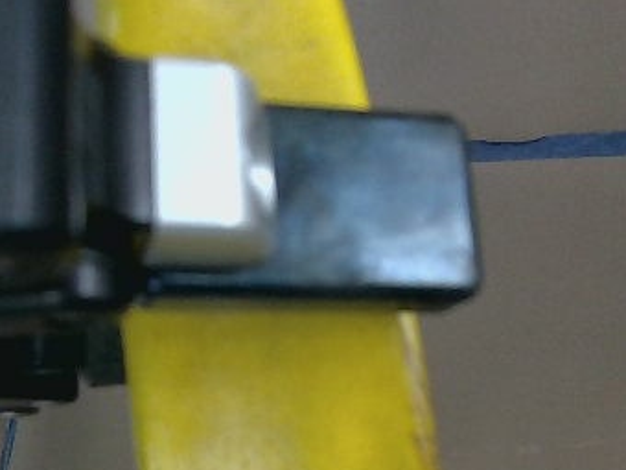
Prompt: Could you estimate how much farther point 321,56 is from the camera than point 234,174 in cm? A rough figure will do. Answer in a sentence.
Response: The depth of point 321,56 minus the depth of point 234,174 comes out to 3 cm.

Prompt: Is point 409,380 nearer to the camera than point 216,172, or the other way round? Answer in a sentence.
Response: Point 216,172 and point 409,380 differ in depth, and the closer of them is point 216,172.

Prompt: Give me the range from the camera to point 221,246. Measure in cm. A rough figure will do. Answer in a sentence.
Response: The range from the camera to point 221,246 is 8 cm.

